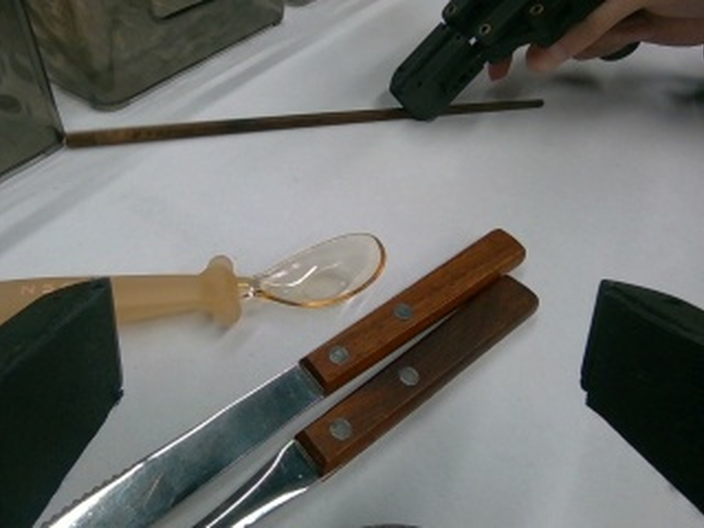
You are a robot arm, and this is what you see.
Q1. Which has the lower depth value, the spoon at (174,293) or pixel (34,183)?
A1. spoon at (174,293)

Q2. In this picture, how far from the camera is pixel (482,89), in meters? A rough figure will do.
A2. 0.29

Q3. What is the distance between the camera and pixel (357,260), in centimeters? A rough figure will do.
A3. 18

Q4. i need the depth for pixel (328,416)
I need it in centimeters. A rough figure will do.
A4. 13

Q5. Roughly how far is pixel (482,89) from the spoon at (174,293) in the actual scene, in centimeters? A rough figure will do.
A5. 23

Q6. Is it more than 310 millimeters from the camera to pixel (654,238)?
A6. No.

